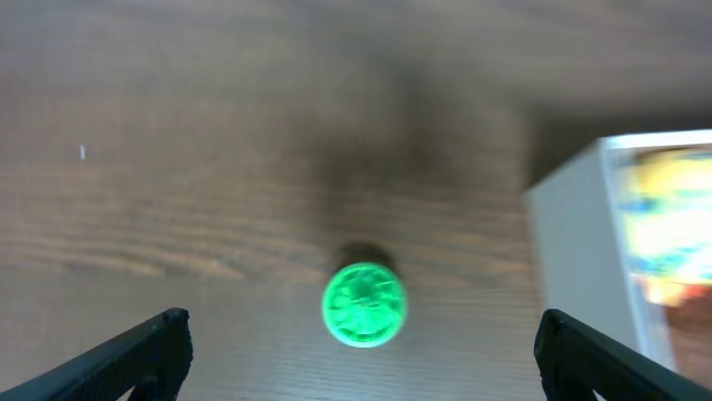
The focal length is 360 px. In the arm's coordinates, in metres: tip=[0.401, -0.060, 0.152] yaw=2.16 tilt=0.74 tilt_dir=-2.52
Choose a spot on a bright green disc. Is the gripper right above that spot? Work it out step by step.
Bright green disc: at (364, 302)
Spot straight below the gripper: (363, 315)
Offset right in the image ≈ 0.001 m
Offset up in the image ≈ 0.008 m
Image right, in the arm's axes = (cos(yaw), sin(yaw)) = (cos(2.16), sin(2.16)) = (-0.556, 0.831)
Image up, in the arm's axes = (-sin(yaw), cos(yaw)) = (-0.831, -0.556)
Move = offset right * image right + offset up * image up = 0.001 * (-0.556, 0.831) + 0.008 * (-0.831, -0.556) = (-0.007, -0.004) m
Target = tip + move = (0.401, -0.060) + (-0.007, -0.004) = (0.394, -0.064) m
Length of the move = sqrt((-0.007)^2 + (-0.004)^2) = 0.008 m
Lined up (within 0.02 m)? 0.008 < 0.02, so yes
